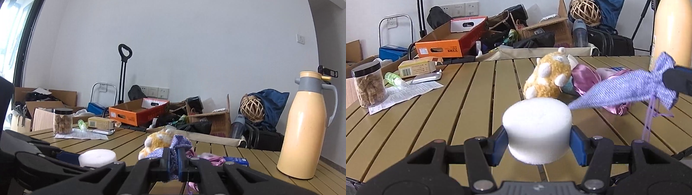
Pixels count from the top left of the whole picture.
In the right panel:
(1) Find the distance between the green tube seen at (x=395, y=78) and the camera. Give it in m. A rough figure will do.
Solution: 0.42 m or so.
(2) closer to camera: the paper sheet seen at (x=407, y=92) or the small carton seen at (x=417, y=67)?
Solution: Pretty sure it's the paper sheet.
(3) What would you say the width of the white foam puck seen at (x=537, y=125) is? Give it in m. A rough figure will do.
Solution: Close to 0.05 m.
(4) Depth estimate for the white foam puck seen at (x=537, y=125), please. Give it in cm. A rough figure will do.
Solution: 14 cm from the camera.
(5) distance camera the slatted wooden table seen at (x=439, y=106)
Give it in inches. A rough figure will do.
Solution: The slatted wooden table seen at (x=439, y=106) sits about 13 in away.
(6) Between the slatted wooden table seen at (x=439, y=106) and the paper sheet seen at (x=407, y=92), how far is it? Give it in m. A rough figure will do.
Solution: They're about 0.15 m apart.
